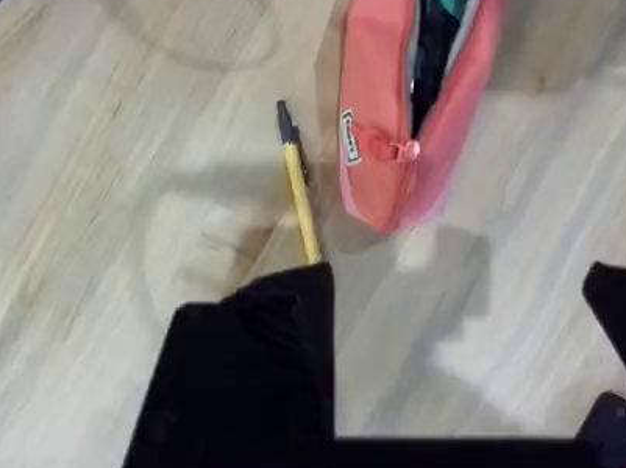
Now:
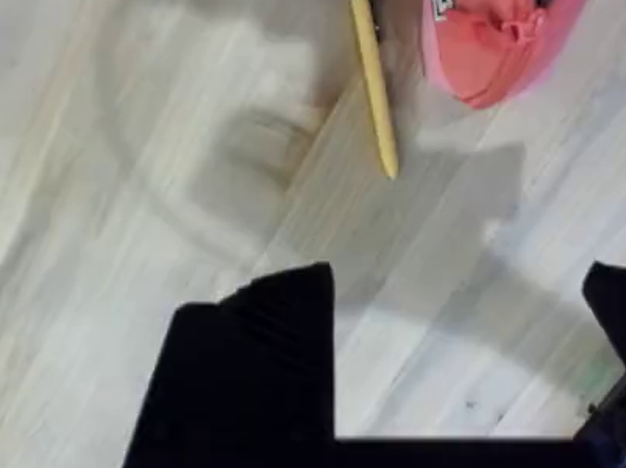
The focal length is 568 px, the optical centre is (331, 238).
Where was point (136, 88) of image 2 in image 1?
[109, 217]
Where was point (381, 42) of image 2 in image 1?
[308, 184]
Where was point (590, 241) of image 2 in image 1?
[499, 351]
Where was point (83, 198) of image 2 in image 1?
[53, 310]
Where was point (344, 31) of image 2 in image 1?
[279, 175]
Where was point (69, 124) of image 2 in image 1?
[49, 246]
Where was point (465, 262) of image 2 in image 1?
[389, 370]
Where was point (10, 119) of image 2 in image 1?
[0, 242]
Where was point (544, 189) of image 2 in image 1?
[452, 304]
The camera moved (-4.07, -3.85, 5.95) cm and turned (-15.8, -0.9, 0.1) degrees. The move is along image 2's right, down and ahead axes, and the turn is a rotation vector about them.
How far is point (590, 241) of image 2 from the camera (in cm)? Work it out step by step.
In image 1: (499, 351)
Lens distortion: small
Without the rotation = (499, 351) rotated by (15.8, 0.9, -0.1) degrees = (506, 193)
Shift in x = 506 - 590 = -84 px
Pixels from centre = 506 - 331 = 175 px
Depth = (focal length · move right - pixels from centre · move ahead) / shift = (568 · (-4.07) - 175 · 5.95) / (-84) = (-2311.76 - 1041.25) / (-84) = -3353.01 / (-84) = 39.9 cm
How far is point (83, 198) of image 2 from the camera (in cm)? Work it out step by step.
In image 1: (53, 310)
Lens distortion: small
Without the rotation = (53, 310) rotated by (15.8, 0.9, -0.1) degrees = (63, 153)
Shift in y = 153 - 198 = -45 px
Pixels from centre = 153 - 238 = -85 px
Depth = (focal length · move down - pixels from centre · move ahead) / shift = (568 · (-3.85) - (-85) · 5.95) / (-45) = (-2186.8 - (-505.75)) / (-45) = -1681.05 / (-45) = 37.4 cm
